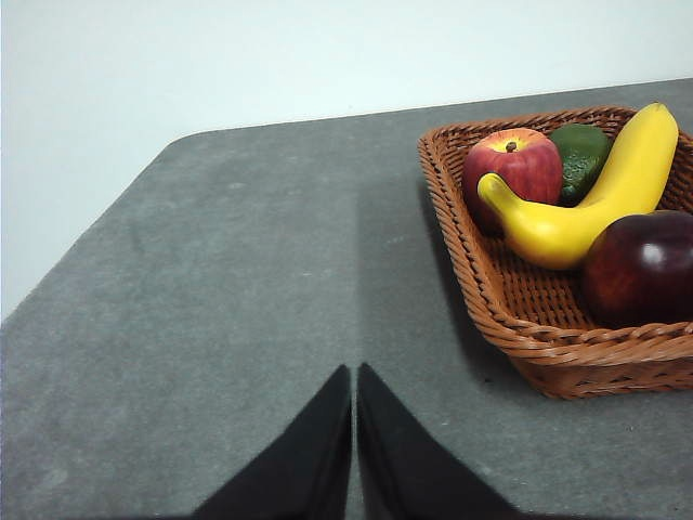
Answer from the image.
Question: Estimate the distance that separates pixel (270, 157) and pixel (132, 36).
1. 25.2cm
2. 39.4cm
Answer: 1

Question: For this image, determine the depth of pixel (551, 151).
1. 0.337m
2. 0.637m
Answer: 1

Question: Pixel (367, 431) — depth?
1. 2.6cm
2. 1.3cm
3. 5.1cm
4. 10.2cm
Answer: 4

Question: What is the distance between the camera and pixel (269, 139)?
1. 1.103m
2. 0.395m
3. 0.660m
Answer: 3

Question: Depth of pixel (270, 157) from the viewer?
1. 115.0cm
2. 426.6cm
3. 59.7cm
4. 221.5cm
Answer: 3

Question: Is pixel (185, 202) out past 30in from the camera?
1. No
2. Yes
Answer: 1

